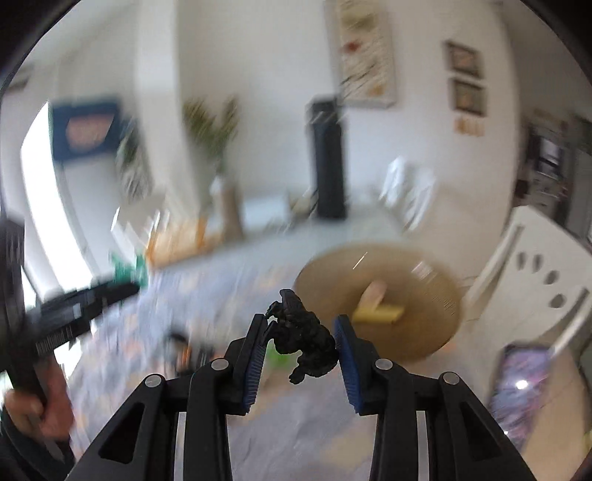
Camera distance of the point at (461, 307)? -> The depth is 10.4 in.
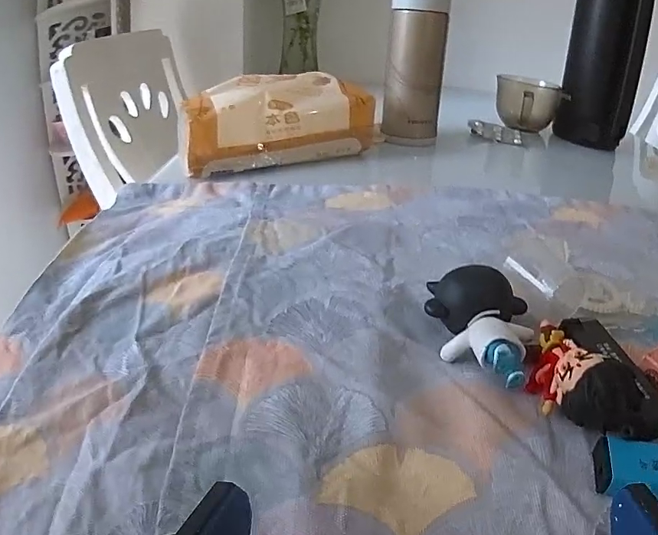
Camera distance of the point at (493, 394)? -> The depth is 7.6 in.
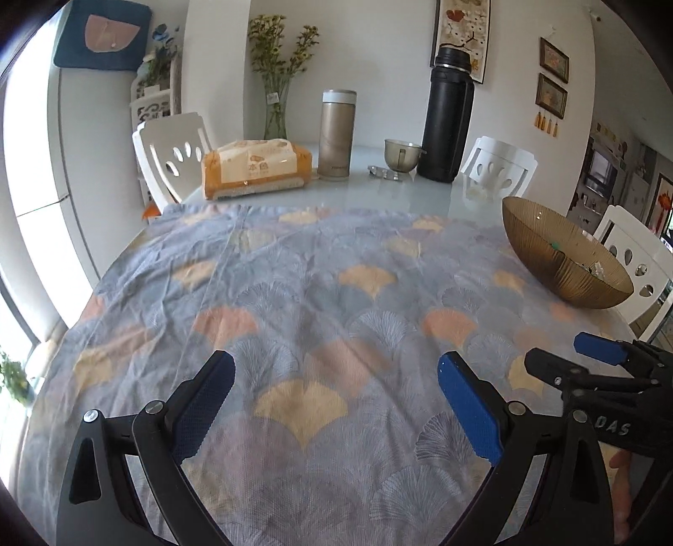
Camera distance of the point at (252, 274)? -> The depth is 9.5 in.
